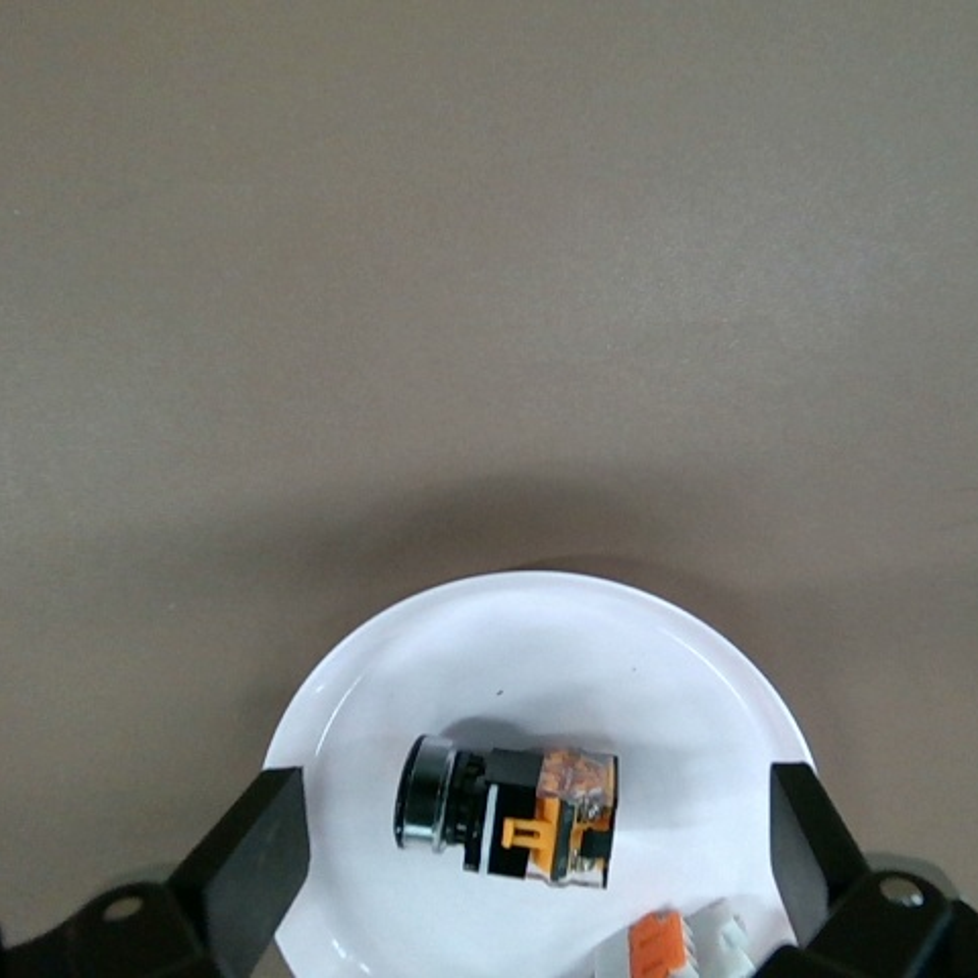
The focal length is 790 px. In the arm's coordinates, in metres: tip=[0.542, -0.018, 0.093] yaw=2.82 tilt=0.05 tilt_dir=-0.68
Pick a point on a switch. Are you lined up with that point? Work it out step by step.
Switch: pixel (506, 811)
Where the gripper would land: (566, 644)
Error right in the image ≈ -0.018 m
Error up in the image ≈ -0.042 m
Image right, in the arm's axes = (cos(yaw), sin(yaw)) = (cos(2.82), sin(2.82)) = (-0.949, 0.316)
Image up, in the arm's axes = (-sin(yaw), cos(yaw)) = (-0.316, -0.949)
Move = error right × image right + error up × image up = -0.018 × (-0.949, 0.316) + (-0.042) × (-0.316, -0.949) = (0.030, 0.034) m
Goal = tip + move = (0.542, -0.018) + (0.030, 0.034) = (0.572, 0.016) m
Length of the move = √(0.030² + 0.034²) = 0.045 m
Lined up (within 0.02 m)? 0.045 ≥ 0.02, so no
